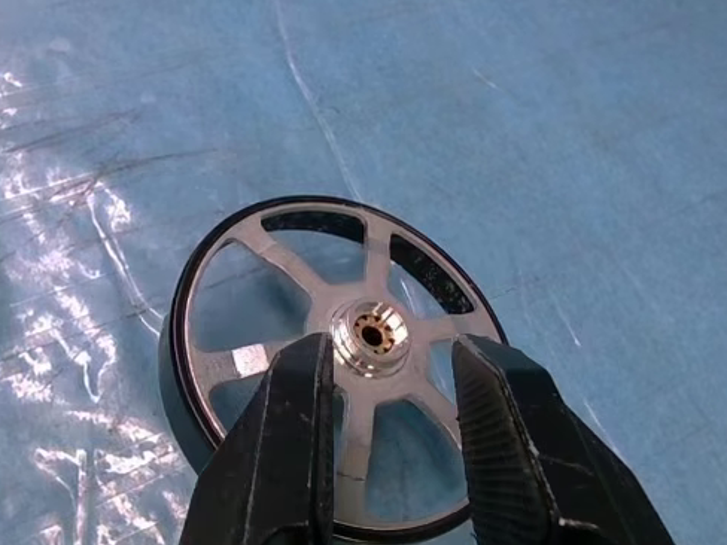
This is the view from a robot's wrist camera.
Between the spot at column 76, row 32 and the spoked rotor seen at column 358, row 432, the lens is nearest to the spoked rotor seen at column 358, row 432.
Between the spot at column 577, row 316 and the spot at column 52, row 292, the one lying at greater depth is the spot at column 577, row 316.
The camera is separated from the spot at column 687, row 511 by 165 mm.
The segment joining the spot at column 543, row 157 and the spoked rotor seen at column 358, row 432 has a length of 139 mm.
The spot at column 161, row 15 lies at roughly 198 mm from the camera.
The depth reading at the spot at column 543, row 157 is 211 mm.
